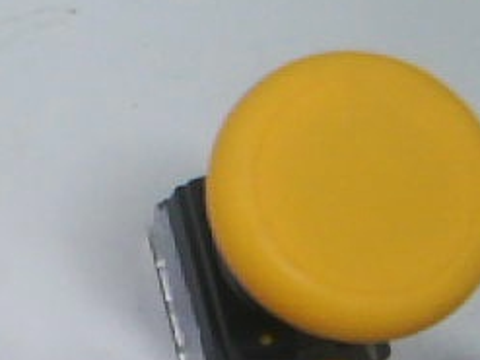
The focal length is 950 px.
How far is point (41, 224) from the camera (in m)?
0.19
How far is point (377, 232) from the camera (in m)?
0.12
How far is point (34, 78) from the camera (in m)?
0.20
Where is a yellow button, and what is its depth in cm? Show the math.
Location: (354, 180)
Opposite edges: (356, 53), (356, 341)
Size in the image = 341 - 53 = 288 px
Real size: about 3.8 cm
Depth = focal length * real size / size in the image = 950 * 3.8 / 288 = 12.5 cm
